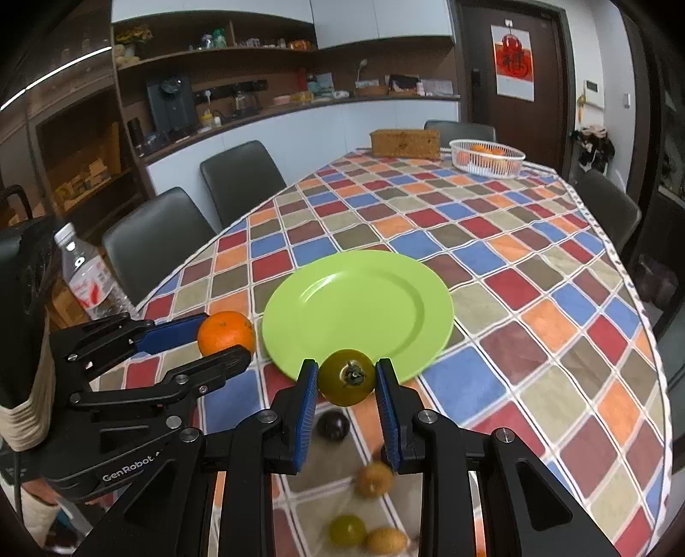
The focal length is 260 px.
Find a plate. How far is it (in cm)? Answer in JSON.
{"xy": [381, 304], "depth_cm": 31.4}
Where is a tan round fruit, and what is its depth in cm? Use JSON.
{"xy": [374, 478], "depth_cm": 15.6}
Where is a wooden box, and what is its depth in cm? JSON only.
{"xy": [415, 144], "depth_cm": 79.9}
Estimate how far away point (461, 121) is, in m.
1.463
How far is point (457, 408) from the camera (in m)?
0.210
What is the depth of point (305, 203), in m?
0.607
